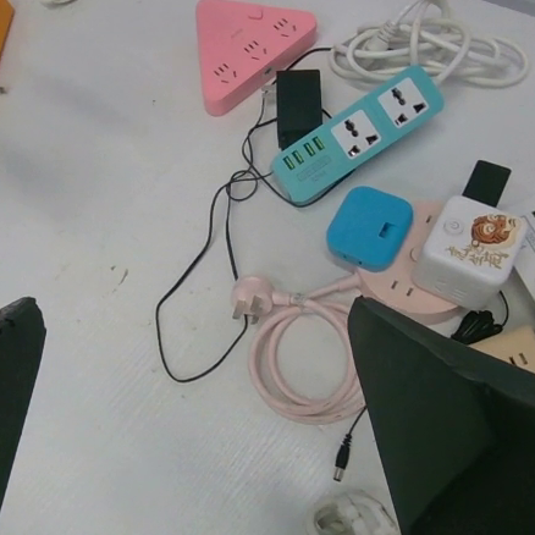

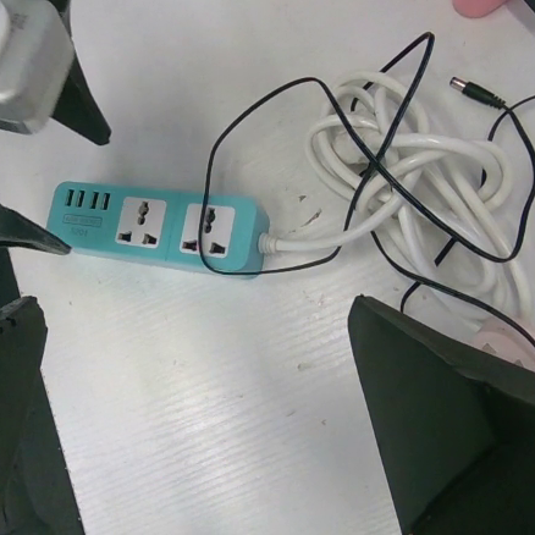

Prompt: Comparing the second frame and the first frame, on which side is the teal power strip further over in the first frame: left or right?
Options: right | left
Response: right

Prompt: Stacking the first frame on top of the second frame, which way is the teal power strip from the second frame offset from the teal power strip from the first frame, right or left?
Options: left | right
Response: left

